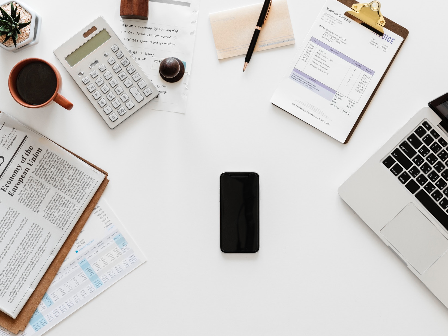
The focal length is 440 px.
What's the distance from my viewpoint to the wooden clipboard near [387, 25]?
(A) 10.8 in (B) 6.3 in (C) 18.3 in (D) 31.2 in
(D) 31.2 in

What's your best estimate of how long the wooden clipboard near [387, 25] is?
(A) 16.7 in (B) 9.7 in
(B) 9.7 in

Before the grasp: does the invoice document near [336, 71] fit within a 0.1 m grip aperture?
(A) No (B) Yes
(A) No

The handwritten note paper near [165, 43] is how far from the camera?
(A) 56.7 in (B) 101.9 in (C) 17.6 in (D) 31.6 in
(D) 31.6 in

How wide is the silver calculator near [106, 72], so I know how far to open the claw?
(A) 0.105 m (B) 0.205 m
(A) 0.105 m

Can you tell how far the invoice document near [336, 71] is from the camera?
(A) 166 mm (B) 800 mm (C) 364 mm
(B) 800 mm

